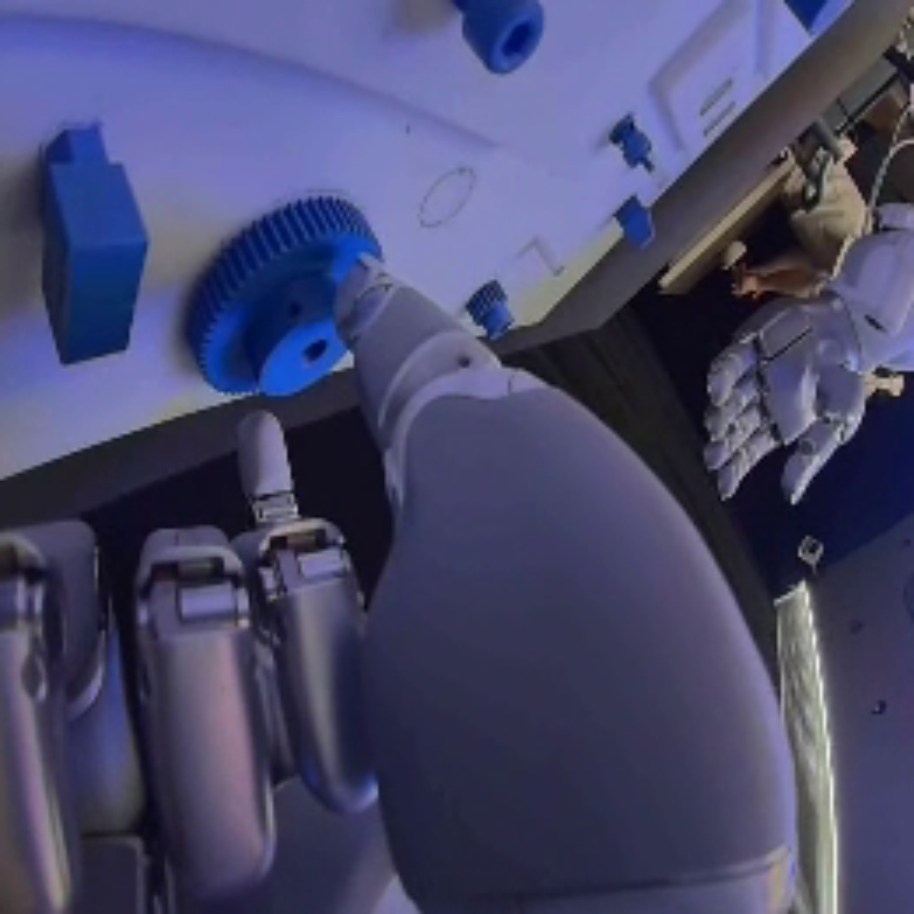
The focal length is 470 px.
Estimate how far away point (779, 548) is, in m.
2.244
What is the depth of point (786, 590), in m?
2.209
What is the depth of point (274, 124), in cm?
8.7
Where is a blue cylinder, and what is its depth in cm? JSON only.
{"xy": [502, 19], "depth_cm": 6.6}
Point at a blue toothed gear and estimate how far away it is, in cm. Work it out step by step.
Position in the image: (260, 316)
Opposite edges: (206, 378), (362, 222)
Size in pixels = sqrt((362 - 206)^2 + (378 - 222)^2) = 221 px
Actual size: about 5.5 cm
Distance from the camera = focal length * actual size / size in pixels = 470 * 5.5 / 221 = 11.7 cm
